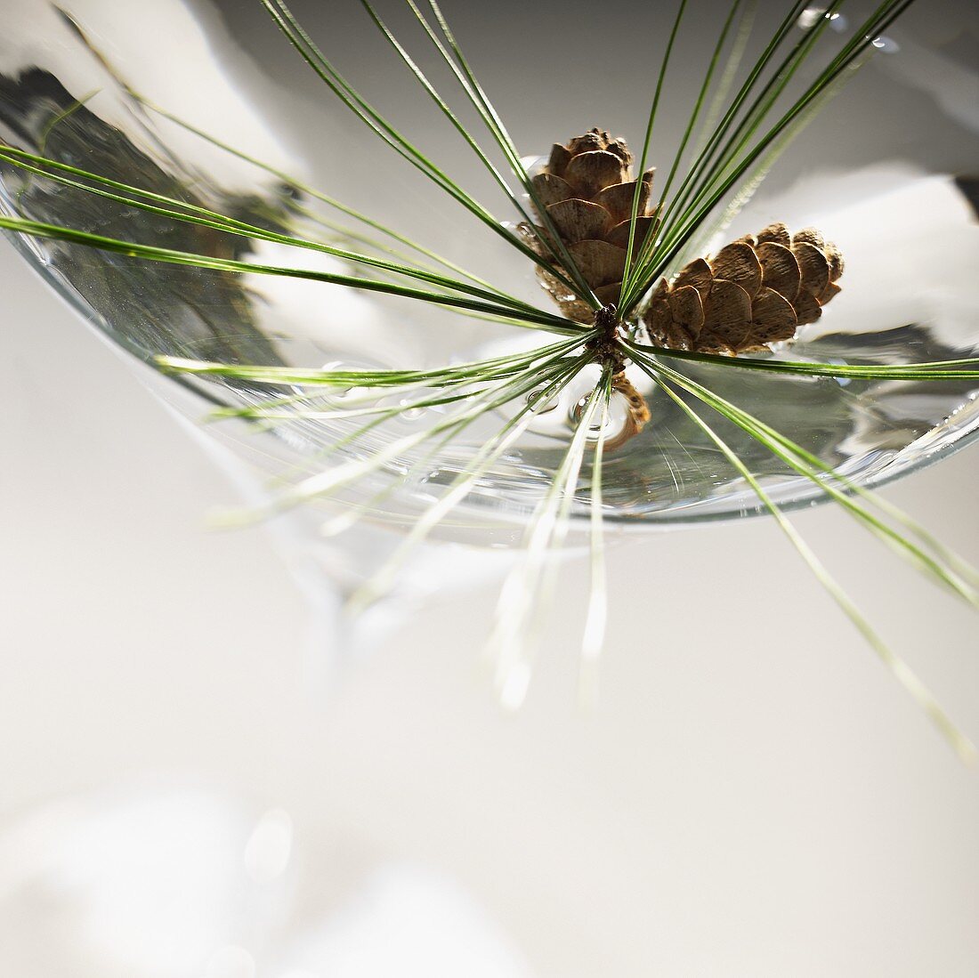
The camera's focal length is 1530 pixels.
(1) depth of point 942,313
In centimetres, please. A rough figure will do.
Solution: 22cm
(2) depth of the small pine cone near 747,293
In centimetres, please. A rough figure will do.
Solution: 19cm
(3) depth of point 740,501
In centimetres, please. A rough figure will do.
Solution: 19cm
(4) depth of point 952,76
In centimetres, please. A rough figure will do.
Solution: 25cm
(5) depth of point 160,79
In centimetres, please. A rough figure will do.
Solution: 21cm
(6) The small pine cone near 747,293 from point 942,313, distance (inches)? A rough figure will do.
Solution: 2in
